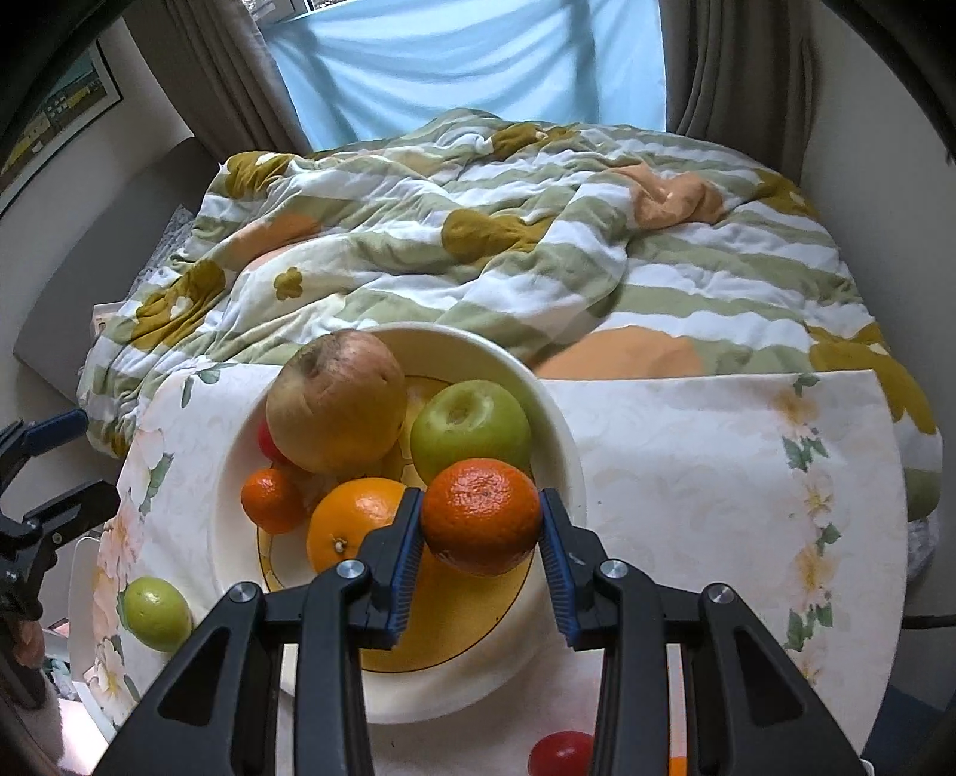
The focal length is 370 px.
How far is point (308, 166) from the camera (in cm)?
68.5
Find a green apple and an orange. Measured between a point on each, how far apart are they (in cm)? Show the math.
Green apple: at (472, 418), depth: about 13.9 cm
Orange: at (479, 507), depth: about 9.8 cm
Gap in the image plane: about 2.3 cm
Depth gap = 13.9 - 9.8 = 4.1 cm
Total distance = sqrt(gap in the image plane^2 + depth gap^2) = sqrt(2.3^2 + 4.1^2) = 4.7 cm
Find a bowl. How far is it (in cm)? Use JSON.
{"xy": [493, 634], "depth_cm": 13.4}
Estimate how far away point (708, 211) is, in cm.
50.0
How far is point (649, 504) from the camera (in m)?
0.16
